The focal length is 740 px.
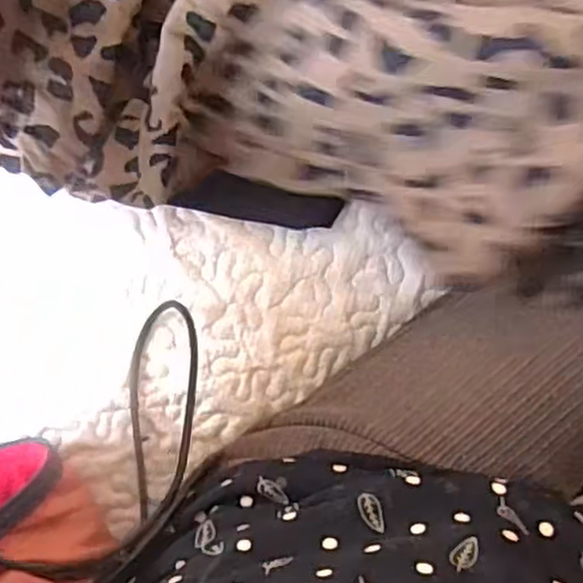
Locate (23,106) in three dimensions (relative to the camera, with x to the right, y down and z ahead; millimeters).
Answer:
(-167, -113, 462)

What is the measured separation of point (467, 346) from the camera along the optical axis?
0.41 metres

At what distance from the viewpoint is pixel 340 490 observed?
1.105 ft

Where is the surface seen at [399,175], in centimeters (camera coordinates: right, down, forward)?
(6.0, -6.4, 42.6)

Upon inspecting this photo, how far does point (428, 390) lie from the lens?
1.315 ft

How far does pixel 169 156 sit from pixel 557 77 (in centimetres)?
20.3

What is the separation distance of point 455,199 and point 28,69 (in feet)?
0.90

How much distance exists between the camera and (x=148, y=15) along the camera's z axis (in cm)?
45.1

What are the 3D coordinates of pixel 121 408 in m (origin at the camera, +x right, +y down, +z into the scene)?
(-0.114, 0.079, 0.479)

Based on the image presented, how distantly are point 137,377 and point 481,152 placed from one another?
252 mm

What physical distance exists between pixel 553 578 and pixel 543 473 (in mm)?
109

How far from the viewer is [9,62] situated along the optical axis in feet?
1.50

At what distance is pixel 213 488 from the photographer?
0.38 meters

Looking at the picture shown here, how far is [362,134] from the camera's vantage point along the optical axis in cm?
43.1

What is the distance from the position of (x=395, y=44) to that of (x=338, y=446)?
0.21m

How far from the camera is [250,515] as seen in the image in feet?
1.15

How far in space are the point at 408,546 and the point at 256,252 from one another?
239 mm

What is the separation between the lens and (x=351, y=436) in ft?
1.31
